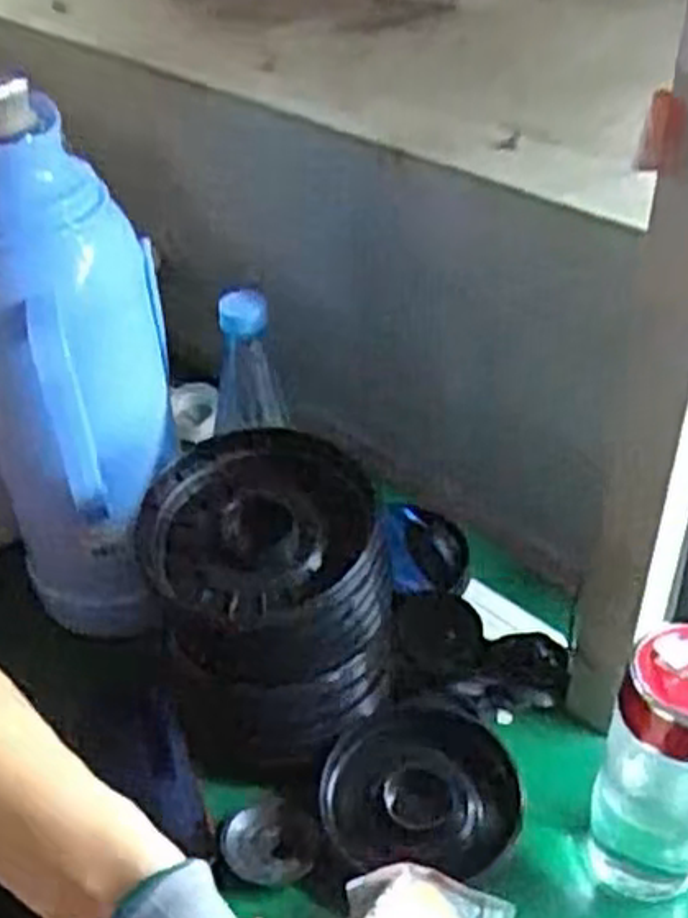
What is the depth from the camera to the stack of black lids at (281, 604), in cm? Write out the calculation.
Opposite edges: (267, 426), (267, 783)
Actual span across the view ≈ 22.6 cm
Span in pixels = 783 - 426 = 357 px
Focal length ≈ 1070 px
Depth = focal length · actual span / span in pixels = 1070 · 22.6 / 357 = 67.7 cm
